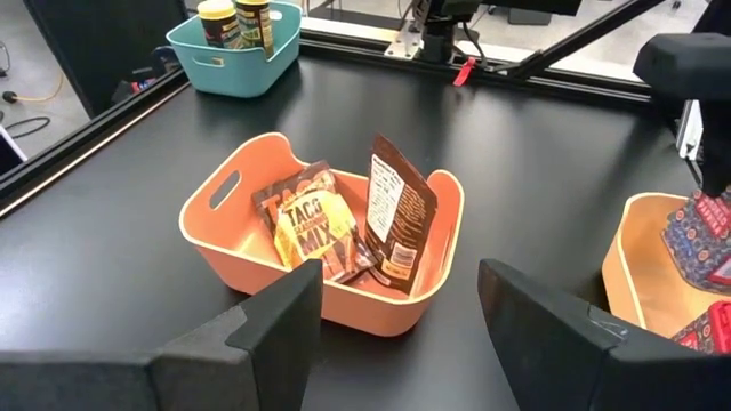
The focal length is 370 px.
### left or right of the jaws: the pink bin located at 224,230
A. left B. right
A.

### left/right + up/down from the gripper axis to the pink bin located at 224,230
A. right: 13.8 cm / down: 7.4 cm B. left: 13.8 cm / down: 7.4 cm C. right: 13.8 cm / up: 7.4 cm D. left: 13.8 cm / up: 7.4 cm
B.

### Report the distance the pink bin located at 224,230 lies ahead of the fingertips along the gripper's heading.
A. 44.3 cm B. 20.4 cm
B.

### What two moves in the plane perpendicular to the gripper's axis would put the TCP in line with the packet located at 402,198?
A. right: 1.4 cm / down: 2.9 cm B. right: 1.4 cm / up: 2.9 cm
A.

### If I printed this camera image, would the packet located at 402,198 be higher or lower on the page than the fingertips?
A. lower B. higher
B.

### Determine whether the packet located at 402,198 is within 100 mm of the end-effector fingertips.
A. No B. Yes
A.

